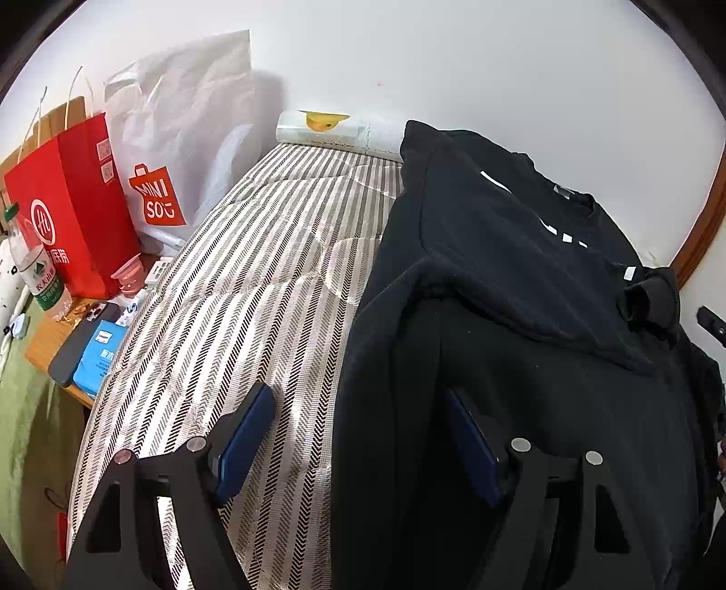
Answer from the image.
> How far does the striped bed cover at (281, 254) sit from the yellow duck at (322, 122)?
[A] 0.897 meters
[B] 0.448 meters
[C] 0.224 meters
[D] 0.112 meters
C
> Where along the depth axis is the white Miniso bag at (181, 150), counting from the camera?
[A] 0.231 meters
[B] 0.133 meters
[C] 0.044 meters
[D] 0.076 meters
A
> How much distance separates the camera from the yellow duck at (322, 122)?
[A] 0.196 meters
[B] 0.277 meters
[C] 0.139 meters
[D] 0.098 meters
B
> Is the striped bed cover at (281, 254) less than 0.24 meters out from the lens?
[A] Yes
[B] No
A
